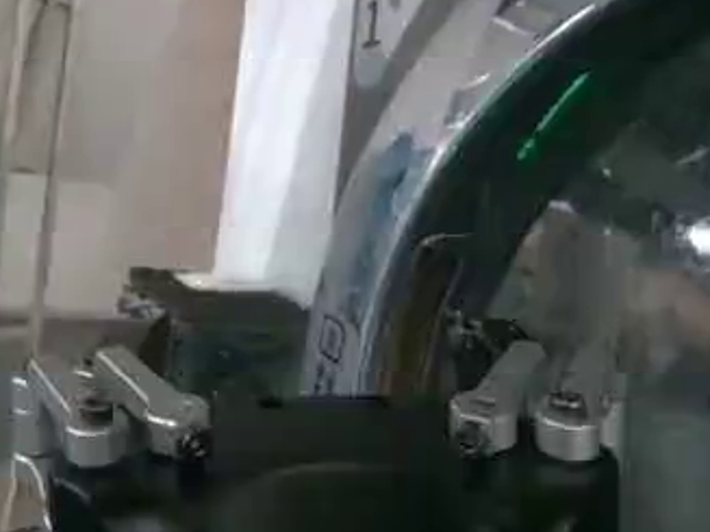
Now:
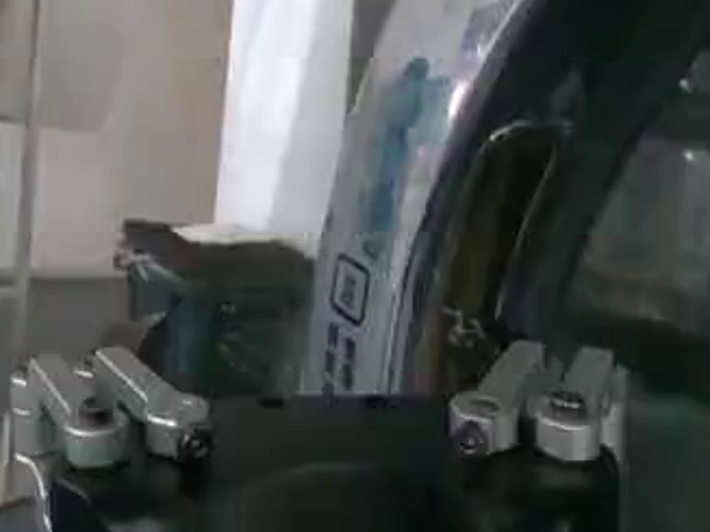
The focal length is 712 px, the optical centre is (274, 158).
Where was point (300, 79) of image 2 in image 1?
[299, 139]
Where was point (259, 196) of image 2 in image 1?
[257, 251]
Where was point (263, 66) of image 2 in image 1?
[265, 125]
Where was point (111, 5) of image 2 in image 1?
[128, 69]
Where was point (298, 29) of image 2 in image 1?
[298, 92]
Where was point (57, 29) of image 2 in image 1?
[78, 90]
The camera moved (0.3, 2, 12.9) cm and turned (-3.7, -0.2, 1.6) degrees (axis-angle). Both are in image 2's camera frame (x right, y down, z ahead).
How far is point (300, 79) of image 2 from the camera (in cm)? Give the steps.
Match in image 1: (299, 139)
Lens distortion: small
Without the rotation = (299, 139) rotated by (3.7, 0.2, -1.6) degrees = (300, 92)
Shift in y = 92 - 79 = 13 px
Pixels from centre = 92 - 158 = -66 px
Depth = (focal length * move down - pixels from centre * move ahead) / shift = (712 * 2 - (-66) * 12.9) / 13 = (1424 - (-851.4)) / 13 = 2275.4 / 13 = 175.0 cm
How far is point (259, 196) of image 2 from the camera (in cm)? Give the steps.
Match in image 1: (257, 251)
Lens distortion: small
Without the rotation = (257, 251) rotated by (3.7, 0.2, -1.6) degrees = (262, 205)
Shift in y = 205 - 196 = 9 px, too small to triangulate
Depth by eye ≈ 192.4 cm
